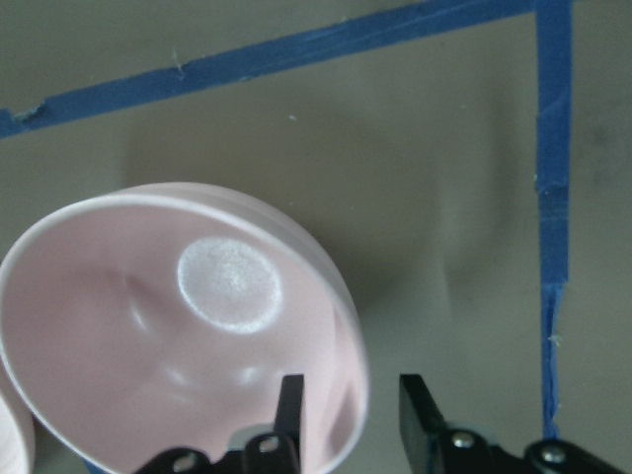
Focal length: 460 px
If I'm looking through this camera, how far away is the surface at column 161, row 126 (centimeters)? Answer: 16.4
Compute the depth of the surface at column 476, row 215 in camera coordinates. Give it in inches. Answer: 6.4
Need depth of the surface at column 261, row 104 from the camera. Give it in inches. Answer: 6.1
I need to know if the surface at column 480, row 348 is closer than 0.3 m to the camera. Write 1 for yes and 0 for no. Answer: 1
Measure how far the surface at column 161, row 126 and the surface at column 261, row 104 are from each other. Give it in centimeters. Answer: 3.8
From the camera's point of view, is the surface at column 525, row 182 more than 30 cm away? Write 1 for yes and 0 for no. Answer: 0
